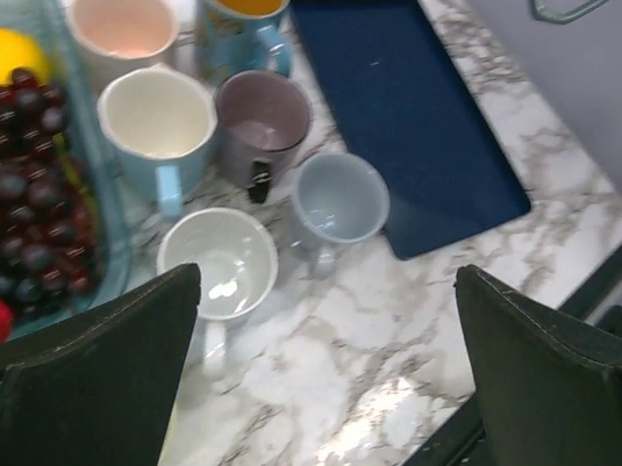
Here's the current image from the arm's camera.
In this image, should the gripper shift left or right to widen the gap between itself and the pale blue mug at [158, 114]? Right
Could the fingertips reach the dark purple-grey mug at [264, 116] only by traveling more than 50 centimetres in a straight line? True or false? False
Advancing 30 centimetres: do the gripper fingertips stop short of the pale blue mug at [158, 114]? True or false? False
